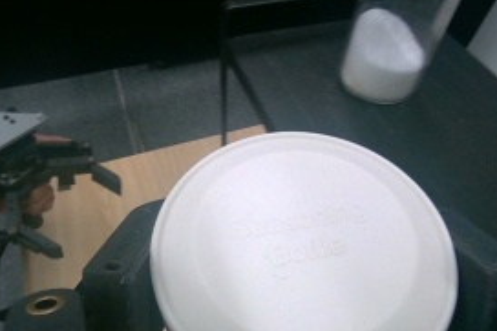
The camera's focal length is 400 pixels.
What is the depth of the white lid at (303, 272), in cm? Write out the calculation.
Physical size ≈ 6.3 cm
Opposite edges: (152, 272), (455, 272)
Size in pixels = 455 − 152 = 303 px
Depth = focal length × physical size / size in pixels = 400 × 6.3 / 303 = 8.3 cm
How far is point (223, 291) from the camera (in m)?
0.082
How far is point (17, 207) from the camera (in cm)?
38.5
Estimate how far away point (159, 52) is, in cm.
101.5
